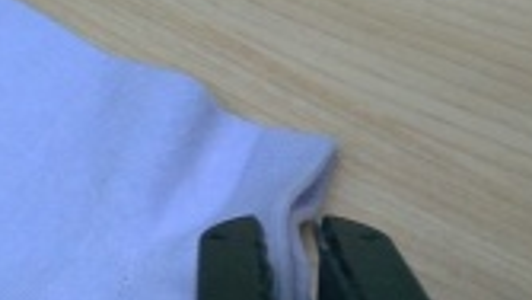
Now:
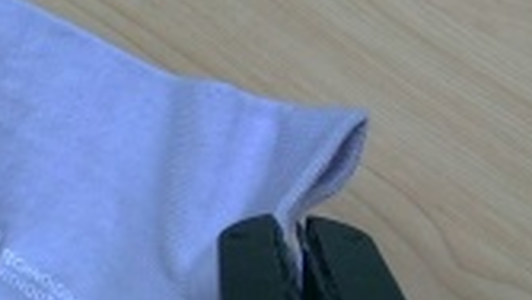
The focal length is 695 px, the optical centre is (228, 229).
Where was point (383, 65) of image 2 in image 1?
out of view
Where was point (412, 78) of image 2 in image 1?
out of view
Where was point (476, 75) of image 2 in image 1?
out of view
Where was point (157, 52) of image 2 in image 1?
out of view
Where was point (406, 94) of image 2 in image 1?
out of view
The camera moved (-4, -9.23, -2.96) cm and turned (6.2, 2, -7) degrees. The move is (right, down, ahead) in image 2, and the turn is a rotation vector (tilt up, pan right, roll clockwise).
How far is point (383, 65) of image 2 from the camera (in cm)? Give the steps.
Match in image 1: out of view, so can't triangulate
Depth by eye ≈ 29.6 cm
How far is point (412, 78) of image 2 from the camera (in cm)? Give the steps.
Match in image 1: out of view, so can't triangulate
Depth by eye ≈ 29.1 cm
